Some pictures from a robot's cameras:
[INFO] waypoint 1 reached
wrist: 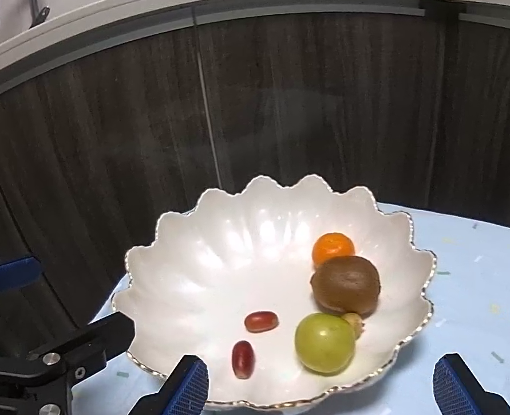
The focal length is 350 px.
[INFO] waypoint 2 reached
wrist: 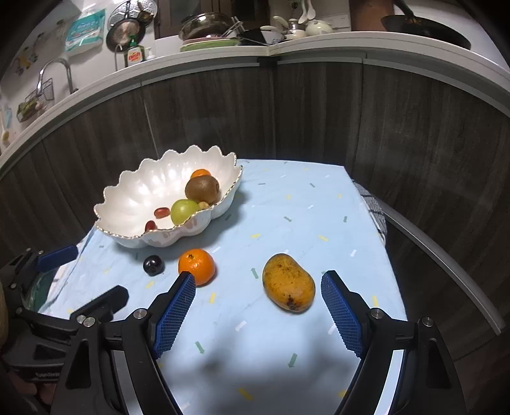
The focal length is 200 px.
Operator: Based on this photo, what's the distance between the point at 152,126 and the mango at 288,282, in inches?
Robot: 23.3 inches
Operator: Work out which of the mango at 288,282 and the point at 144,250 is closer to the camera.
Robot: the mango at 288,282
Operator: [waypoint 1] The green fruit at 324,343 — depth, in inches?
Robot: 9.5 inches
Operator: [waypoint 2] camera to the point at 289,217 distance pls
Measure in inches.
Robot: 12.3 inches
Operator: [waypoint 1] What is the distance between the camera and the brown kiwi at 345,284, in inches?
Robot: 11.2 inches
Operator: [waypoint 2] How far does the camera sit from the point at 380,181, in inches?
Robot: 15.2 inches
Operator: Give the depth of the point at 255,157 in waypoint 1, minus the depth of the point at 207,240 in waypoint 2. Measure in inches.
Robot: 12.4 inches
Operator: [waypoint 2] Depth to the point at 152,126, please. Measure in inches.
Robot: 19.7 inches
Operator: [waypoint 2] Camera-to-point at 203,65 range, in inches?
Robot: 17.9 inches
